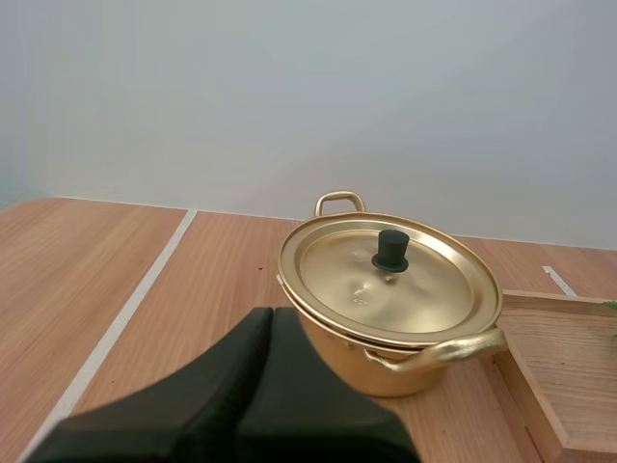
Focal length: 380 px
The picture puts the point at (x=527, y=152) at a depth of 0.45 m.
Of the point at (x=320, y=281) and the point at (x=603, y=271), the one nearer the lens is the point at (x=320, y=281).
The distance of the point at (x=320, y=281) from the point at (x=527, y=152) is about 0.33 m.
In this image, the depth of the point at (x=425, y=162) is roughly 0.46 m.
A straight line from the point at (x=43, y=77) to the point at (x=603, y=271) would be 0.70 m long.
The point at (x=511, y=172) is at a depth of 0.46 m.
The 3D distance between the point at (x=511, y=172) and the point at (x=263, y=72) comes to 0.32 m.
